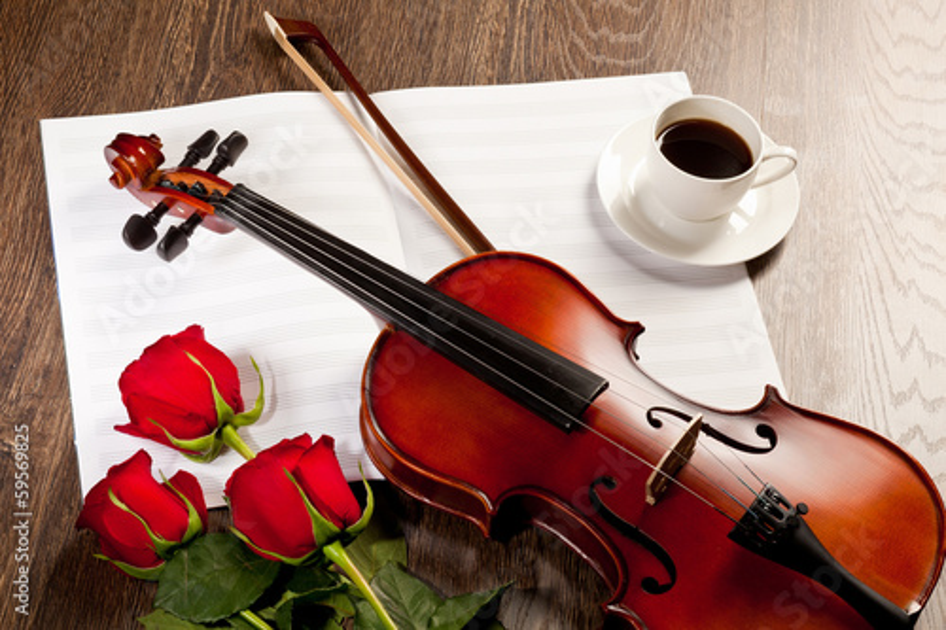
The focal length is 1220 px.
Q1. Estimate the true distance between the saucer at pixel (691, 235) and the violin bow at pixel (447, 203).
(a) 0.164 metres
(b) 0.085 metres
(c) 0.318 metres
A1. a

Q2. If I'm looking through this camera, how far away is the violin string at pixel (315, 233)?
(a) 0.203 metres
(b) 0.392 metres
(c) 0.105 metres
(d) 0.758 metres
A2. d

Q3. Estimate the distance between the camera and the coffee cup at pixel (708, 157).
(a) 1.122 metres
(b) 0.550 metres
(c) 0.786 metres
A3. c

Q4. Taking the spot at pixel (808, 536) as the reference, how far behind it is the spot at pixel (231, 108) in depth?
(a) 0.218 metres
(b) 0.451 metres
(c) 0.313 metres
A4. a

